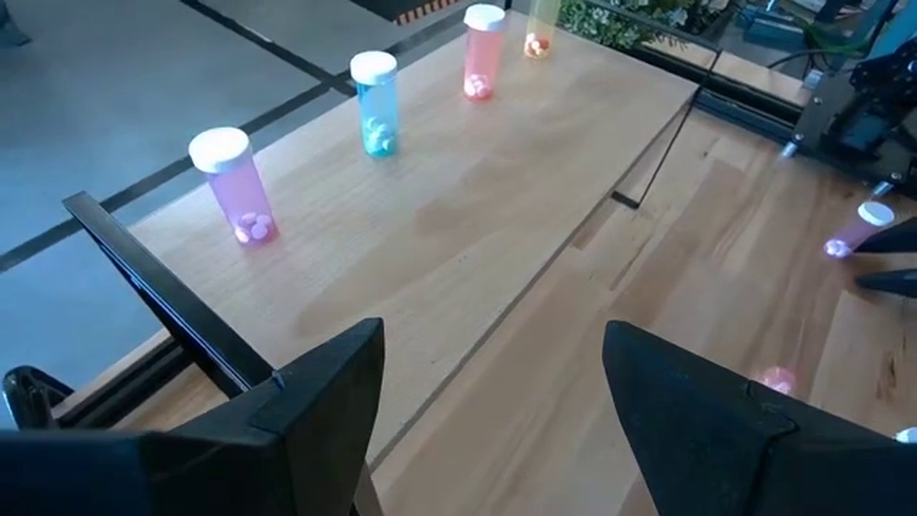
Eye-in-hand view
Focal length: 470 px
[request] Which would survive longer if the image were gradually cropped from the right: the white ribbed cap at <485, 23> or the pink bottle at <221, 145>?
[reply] the pink bottle
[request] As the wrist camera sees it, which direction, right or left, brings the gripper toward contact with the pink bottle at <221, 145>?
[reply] left
